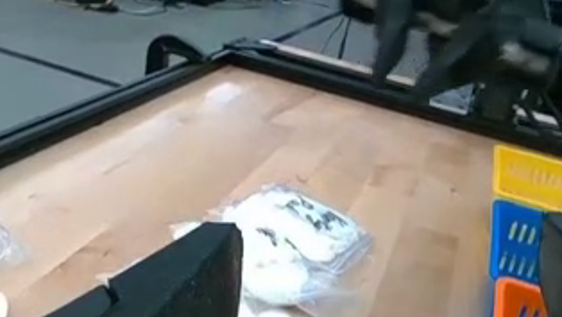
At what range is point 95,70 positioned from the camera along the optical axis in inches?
102.96

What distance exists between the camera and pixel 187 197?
49.1cm

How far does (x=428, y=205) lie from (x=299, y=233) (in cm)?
15.8

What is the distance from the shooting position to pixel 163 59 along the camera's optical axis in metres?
0.800

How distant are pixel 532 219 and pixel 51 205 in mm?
362

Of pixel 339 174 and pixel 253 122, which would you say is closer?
pixel 339 174

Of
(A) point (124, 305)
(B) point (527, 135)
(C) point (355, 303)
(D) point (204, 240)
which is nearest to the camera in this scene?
(A) point (124, 305)

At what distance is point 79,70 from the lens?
262.4 centimetres

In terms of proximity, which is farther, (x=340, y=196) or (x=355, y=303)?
(x=340, y=196)

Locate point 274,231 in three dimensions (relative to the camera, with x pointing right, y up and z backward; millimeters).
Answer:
(-4, -55, -445)

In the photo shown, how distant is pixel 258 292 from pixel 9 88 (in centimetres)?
231.2

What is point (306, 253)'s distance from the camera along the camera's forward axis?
0.426m

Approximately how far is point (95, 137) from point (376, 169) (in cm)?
28.0

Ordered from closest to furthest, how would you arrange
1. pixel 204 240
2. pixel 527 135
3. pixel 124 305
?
pixel 124 305 < pixel 204 240 < pixel 527 135

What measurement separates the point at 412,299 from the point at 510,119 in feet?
1.412

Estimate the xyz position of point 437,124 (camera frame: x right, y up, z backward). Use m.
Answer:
(0.211, 0.046, -0.762)

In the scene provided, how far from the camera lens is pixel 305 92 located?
0.805 meters

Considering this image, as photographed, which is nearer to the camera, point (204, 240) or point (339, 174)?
point (204, 240)

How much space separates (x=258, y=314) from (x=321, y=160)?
0.257 meters

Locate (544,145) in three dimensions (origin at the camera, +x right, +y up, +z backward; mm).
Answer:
(335, 16, -708)

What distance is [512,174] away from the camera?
1.797 ft

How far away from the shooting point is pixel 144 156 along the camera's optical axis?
1.797ft

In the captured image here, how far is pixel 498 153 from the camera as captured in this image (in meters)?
0.529
